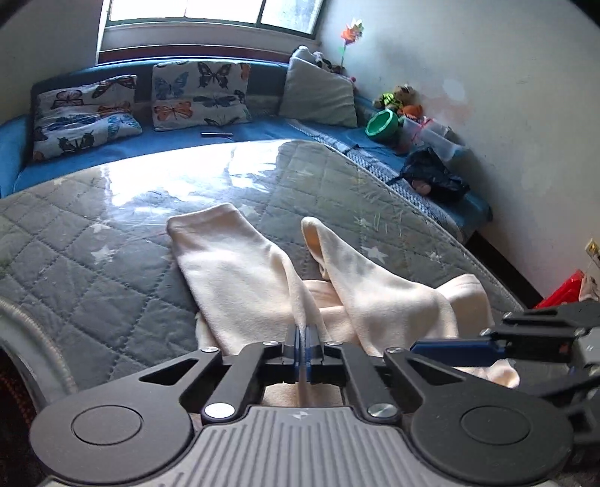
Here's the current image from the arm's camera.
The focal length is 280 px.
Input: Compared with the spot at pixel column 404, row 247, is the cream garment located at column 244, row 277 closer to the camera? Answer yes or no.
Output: Yes
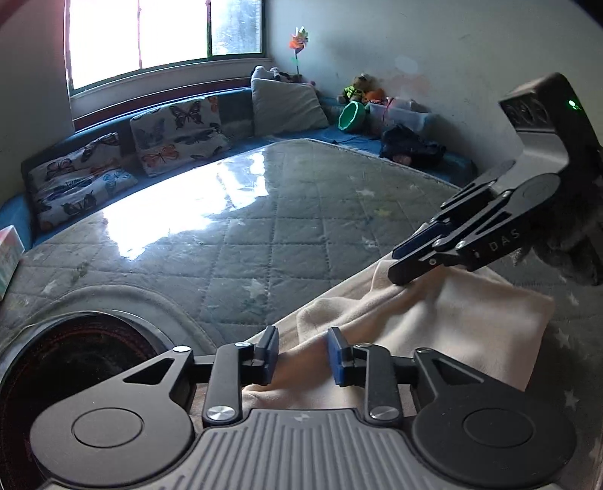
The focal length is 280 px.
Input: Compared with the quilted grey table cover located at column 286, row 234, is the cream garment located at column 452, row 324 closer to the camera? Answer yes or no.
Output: Yes
